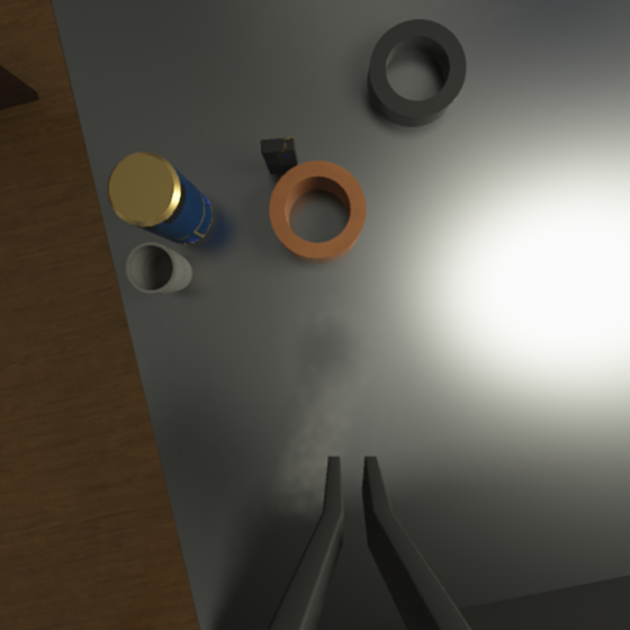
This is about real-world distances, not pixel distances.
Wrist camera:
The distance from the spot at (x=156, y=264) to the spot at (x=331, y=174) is 24.6 centimetres.
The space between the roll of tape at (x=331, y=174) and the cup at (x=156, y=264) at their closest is 11.5 centimetres.
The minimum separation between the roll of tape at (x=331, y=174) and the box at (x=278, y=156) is 0.9 centimetres.
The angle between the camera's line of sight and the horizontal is 88 deg.
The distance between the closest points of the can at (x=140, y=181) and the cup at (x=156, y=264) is 0.9 centimetres.
